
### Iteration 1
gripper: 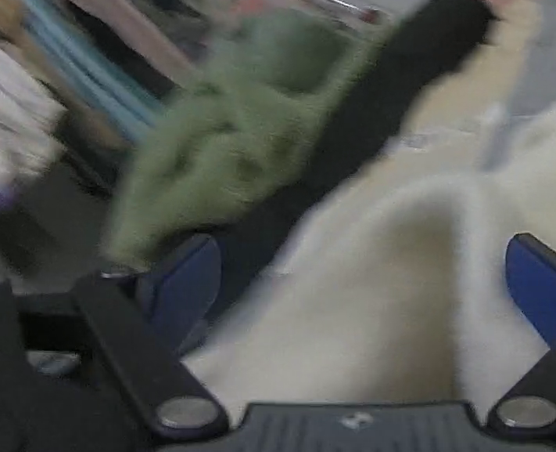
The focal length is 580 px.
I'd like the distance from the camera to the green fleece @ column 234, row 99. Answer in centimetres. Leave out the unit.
90.8

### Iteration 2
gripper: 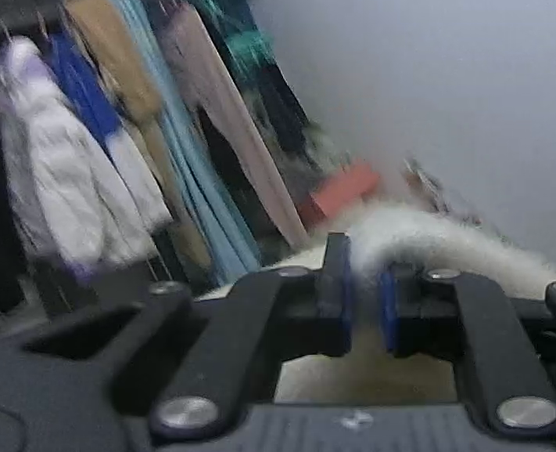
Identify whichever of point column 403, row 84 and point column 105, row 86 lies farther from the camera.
point column 403, row 84
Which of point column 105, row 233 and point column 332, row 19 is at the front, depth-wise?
point column 105, row 233
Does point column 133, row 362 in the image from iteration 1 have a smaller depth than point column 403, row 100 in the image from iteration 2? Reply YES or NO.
YES
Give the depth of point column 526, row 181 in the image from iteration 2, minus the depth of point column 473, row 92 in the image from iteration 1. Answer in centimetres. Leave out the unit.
138.9

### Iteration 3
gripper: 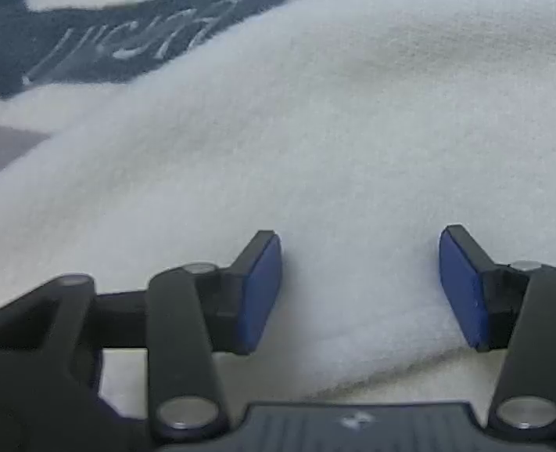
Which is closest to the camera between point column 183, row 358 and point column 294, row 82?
point column 183, row 358
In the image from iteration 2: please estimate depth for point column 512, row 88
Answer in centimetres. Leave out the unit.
191.1
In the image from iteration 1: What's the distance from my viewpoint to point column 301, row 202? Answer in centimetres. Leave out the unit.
78.9
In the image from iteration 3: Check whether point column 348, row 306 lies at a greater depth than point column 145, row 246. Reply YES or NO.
NO
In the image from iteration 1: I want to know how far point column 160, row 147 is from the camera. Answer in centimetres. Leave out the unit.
94.8
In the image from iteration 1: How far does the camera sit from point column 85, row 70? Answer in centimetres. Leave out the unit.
176.4
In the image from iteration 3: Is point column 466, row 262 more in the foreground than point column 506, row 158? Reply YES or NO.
YES
